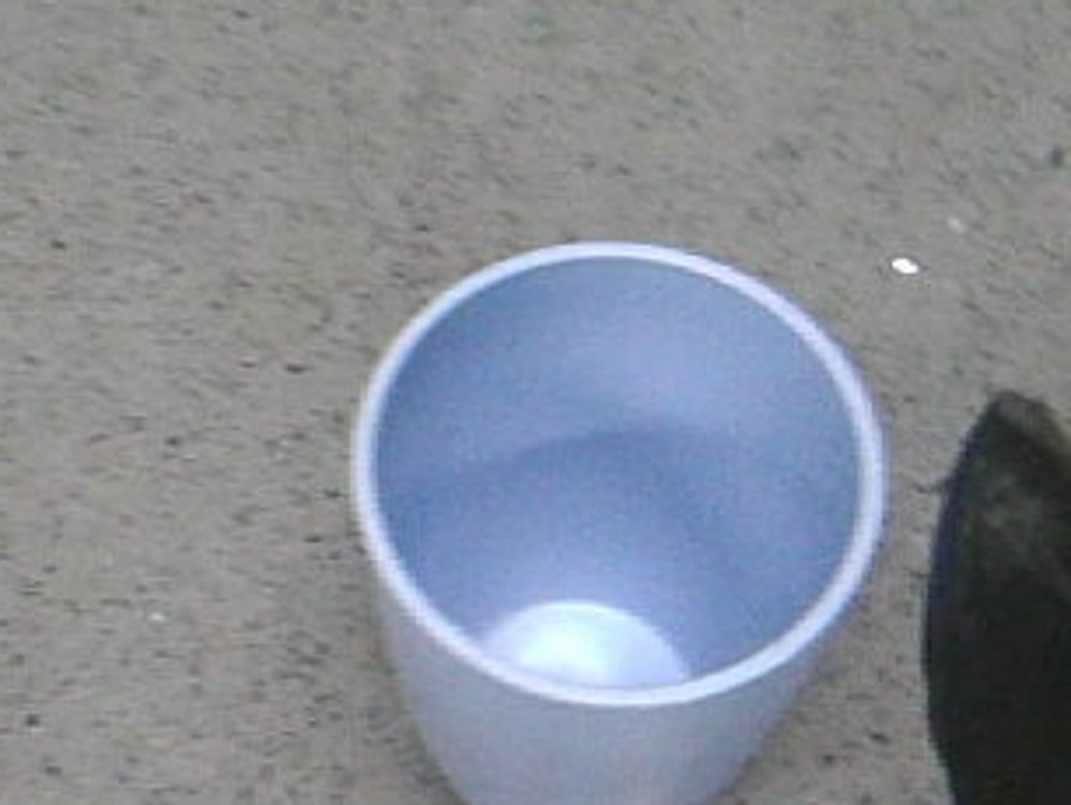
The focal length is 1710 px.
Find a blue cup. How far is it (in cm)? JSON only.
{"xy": [617, 456], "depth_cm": 31.7}
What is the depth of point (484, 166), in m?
0.429
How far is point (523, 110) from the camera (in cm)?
44.1
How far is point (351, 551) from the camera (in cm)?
36.5
